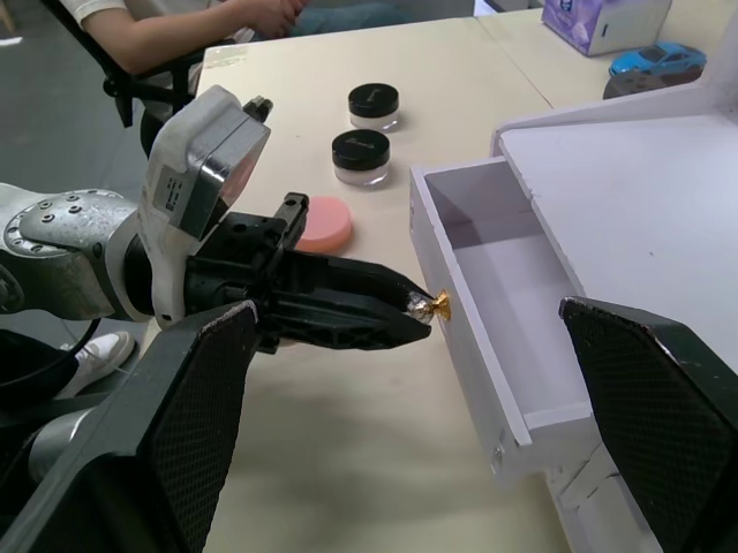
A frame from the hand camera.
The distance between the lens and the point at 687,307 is 0.159 metres.
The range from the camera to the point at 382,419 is 0.266 metres.
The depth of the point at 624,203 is 0.199 metres.
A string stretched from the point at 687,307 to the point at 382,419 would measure 0.167 metres.
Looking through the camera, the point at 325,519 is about 0.232 metres away.
